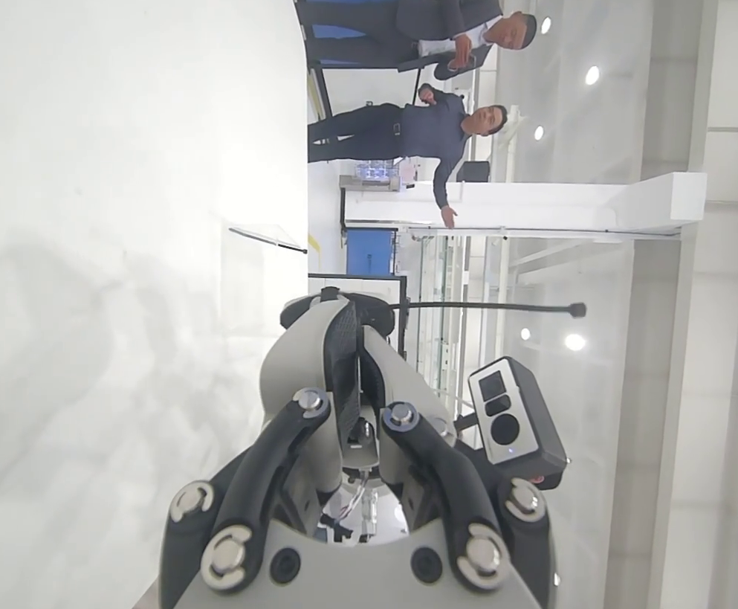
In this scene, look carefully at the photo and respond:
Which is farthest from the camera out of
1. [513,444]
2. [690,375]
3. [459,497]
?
[690,375]

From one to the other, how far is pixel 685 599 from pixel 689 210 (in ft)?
8.890

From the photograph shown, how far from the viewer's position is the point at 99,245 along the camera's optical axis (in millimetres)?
151

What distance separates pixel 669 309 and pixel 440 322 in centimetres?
215.3

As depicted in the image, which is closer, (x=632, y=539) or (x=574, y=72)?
(x=632, y=539)

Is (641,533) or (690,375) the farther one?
(641,533)

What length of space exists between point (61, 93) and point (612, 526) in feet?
12.390

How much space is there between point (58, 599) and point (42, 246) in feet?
0.466

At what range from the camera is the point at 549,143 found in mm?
3543

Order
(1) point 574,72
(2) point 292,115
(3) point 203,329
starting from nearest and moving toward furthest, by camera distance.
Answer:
(3) point 203,329
(2) point 292,115
(1) point 574,72

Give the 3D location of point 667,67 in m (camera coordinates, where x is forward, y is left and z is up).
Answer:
(2.492, -2.107, 1.682)

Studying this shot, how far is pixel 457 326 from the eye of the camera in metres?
4.273

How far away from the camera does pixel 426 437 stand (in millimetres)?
81

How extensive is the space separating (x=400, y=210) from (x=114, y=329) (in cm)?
298.0

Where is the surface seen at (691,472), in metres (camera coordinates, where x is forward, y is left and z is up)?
(2.278, -2.199, -1.136)

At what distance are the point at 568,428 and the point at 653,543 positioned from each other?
1025mm

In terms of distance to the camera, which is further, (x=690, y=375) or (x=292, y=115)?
(x=690, y=375)

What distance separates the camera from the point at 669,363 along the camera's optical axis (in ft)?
8.576

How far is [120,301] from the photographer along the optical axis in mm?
165

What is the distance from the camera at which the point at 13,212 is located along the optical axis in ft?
0.365

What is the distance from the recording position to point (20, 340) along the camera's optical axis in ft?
0.369

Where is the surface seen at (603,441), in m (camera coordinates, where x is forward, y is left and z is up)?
(2.880, -1.967, -1.146)

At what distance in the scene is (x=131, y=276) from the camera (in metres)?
0.173
